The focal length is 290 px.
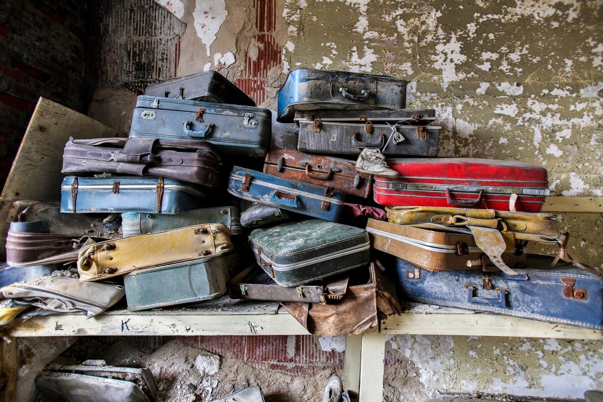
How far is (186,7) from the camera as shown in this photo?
235cm

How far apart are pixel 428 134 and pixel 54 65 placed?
8.98 feet

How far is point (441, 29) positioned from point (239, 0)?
5.27 ft

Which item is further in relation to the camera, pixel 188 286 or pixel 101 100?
pixel 101 100

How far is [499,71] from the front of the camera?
219 cm

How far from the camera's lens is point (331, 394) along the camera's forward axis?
2.02 m

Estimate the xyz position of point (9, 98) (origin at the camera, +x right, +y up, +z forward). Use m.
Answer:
(-1.90, 0.66, 1.90)

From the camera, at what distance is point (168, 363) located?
2203 millimetres

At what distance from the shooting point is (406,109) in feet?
5.50

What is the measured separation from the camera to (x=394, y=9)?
7.41 feet

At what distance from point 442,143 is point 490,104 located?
0.45 metres

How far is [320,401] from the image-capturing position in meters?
2.12

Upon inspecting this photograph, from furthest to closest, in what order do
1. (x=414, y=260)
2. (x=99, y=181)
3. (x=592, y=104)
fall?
(x=592, y=104) → (x=99, y=181) → (x=414, y=260)

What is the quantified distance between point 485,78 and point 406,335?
203cm

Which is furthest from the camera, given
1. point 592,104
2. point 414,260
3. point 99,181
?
point 592,104

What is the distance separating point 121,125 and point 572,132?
3.50 metres

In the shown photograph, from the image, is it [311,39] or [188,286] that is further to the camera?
[311,39]

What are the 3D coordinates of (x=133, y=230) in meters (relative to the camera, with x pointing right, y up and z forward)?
(-0.89, -0.16, 1.55)

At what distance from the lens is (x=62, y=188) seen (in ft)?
5.27

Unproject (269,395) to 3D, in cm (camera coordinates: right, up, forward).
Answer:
(-24, -144, 216)

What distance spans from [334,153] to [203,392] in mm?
1916

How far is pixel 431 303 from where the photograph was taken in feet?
4.72

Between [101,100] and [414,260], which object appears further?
[101,100]
